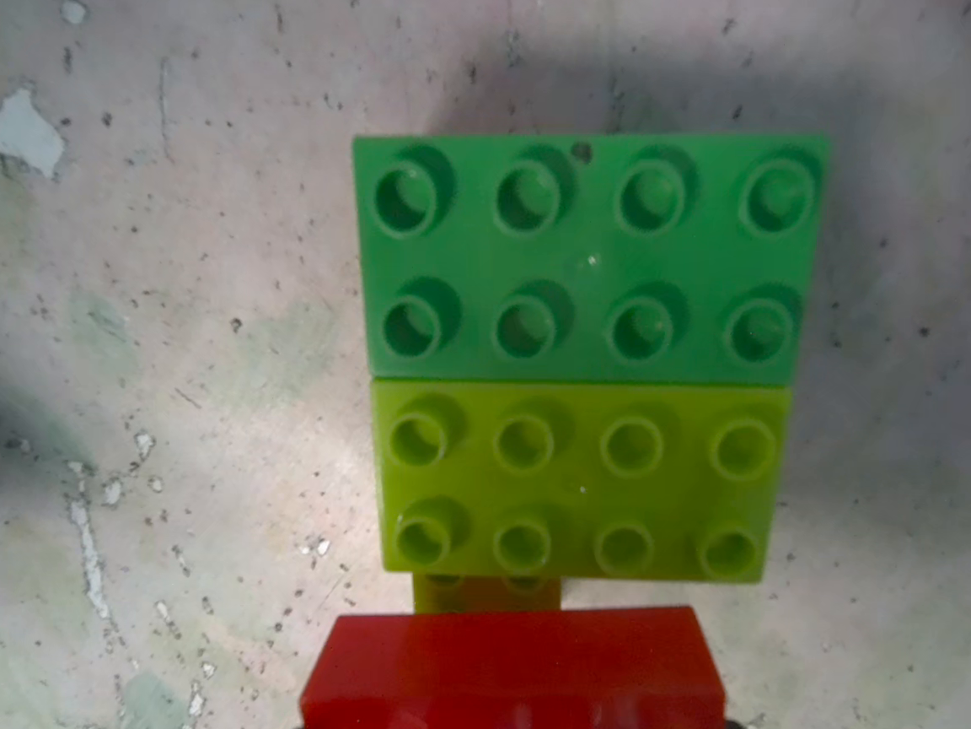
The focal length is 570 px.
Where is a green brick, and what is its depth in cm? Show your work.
Pixel: (580, 256)
Endpoints: (361, 254), (811, 260)
Span in pixels = sqrt((811 - 361)^2 + (260 - 254)^2) = 450 px
True span: about 5.9 cm
Distance = focal length * true span / span in pixels = 570 * 5.9 / 450 = 7.5 cm
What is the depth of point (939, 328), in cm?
11.7
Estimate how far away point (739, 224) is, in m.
0.073
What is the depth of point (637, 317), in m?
0.076
